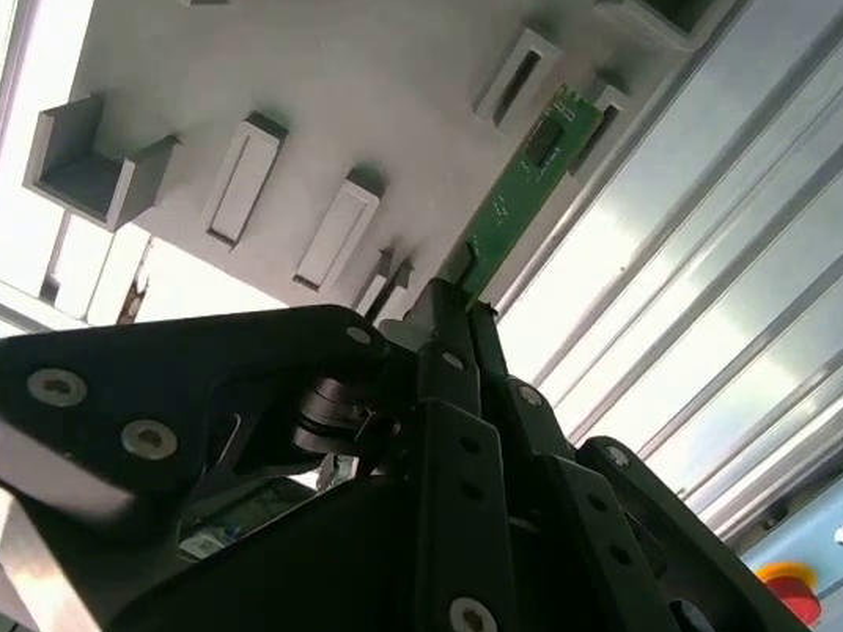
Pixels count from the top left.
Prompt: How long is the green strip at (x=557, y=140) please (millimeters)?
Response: approximately 56 mm

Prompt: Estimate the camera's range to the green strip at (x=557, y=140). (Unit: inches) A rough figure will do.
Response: approximately 6 in

